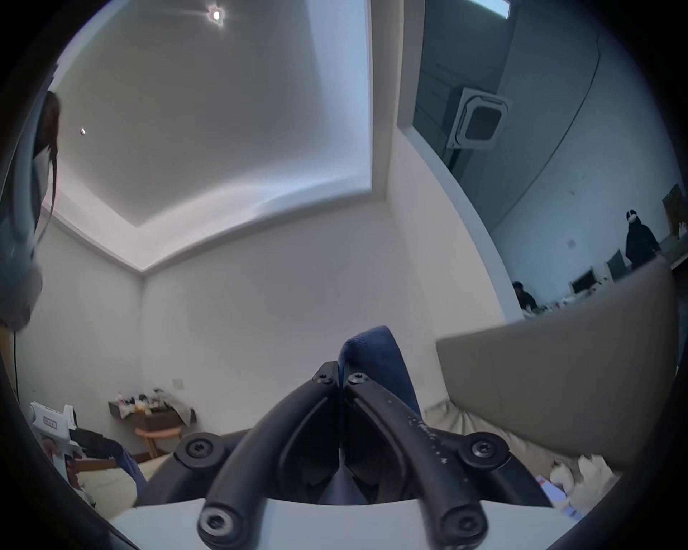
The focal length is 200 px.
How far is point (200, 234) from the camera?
75.55 inches

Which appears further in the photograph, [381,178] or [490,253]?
[381,178]

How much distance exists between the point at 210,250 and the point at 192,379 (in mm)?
1375

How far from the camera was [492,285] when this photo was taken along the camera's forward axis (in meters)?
0.72

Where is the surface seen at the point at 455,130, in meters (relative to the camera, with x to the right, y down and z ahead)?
(1.618, -2.114, 2.161)

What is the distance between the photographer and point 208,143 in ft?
3.86

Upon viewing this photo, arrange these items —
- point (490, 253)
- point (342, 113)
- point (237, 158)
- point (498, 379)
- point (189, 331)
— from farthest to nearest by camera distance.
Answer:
1. point (189, 331)
2. point (237, 158)
3. point (342, 113)
4. point (490, 253)
5. point (498, 379)

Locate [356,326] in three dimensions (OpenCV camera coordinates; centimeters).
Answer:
(9.2, 39.7, 154.5)

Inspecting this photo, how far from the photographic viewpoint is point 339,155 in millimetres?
1717

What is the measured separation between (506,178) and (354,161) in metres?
3.00

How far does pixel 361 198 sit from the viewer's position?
1.89m

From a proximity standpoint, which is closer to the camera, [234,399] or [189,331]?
[234,399]

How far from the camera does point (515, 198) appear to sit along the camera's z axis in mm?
2610

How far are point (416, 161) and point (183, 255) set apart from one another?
249.6cm

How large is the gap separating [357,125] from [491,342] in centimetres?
180.1

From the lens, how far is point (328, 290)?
1.67 metres

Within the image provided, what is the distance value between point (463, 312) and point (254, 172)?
201.0 cm

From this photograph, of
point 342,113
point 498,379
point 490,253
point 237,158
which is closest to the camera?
point 498,379

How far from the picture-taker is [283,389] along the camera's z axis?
140.8 centimetres

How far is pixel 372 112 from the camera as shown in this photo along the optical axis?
1.05 metres

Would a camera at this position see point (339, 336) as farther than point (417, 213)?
Yes

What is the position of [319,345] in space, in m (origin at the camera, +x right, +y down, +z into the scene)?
(-0.192, 0.542, 1.516)

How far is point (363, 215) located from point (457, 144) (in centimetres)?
217.1
